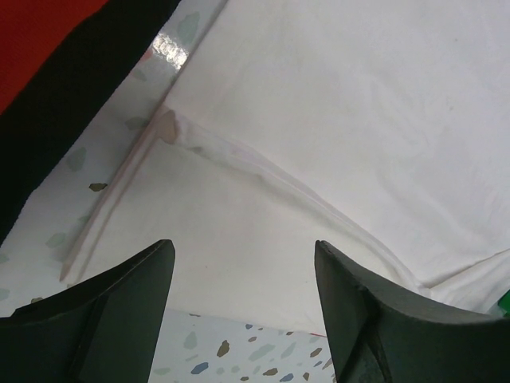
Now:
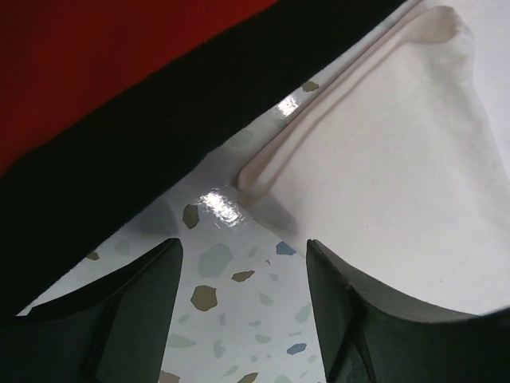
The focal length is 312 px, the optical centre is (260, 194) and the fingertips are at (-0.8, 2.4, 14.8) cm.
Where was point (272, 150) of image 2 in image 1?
[83, 237]
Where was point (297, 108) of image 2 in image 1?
[93, 204]
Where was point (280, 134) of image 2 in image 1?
[86, 225]
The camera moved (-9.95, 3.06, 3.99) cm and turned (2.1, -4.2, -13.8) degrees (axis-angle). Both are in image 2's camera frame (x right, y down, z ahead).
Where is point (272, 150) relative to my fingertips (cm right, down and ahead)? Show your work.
In image 1: (83, 237)
Lens distortion: small
Corrected for the turn = (83, 237) rotated by (-2.1, 4.2, 13.8) degrees = (105, 207)
Shift in x = 105 - 272 = -167 px
Pixels from centre = 105 - 260 = -155 px
Depth = (focal length * move right - pixels from centre * move ahead) / shift = (312 * (-9.95) - (-155) * 3.99) / (-167) = (-3104.4 - (-618.45)) / (-167) = -2485.95 / (-167) = 14.9 cm
Right of the camera = (x - centre x) * depth / focal length = (272 - 260) * 14.9 / 312 = 0.6 cm
Down from the camera = (y - centre y) * depth / focal length = (150 - 194) * 14.9 / 312 = -2.1 cm
From the fingertips = (right, down, depth) - fingertips = (0.6, -2.1, 14.9) - (-0.8, 2.4, 14.8) = (1.4, -4.5, 0.1) cm
Would closing now pinch that exact spot? no
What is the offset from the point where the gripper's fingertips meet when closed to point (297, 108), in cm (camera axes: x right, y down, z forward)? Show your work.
In image 1: (93, 204)
Lens distortion: small
Corrected for the turn = (93, 204) rotated by (-2.1, 4.2, 13.8) degrees = (122, 179)
Shift in x = 122 - 297 = -175 px
Pixels from centre = 122 - 260 = -138 px
Depth = (focal length * move right - pixels from centre * move ahead) / shift = (312 * (-9.95) - (-138) * 3.99) / (-175) = (-3104.4 - (-550.62)) / (-175) = -2553.78 / (-175) = 14.6 cm
Right of the camera = (x - centre x) * depth / focal length = (297 - 260) * 14.6 / 312 = 1.7 cm
Down from the camera = (y - centre y) * depth / focal length = (108 - 194) * 14.6 / 312 = -4.0 cm
From the fingertips = (right, down, depth) - fingertips = (1.7, -4.0, 14.6) - (-0.8, 2.4, 14.8) = (2.5, -6.4, -0.2) cm
Would closing now pinch that exact spot? no
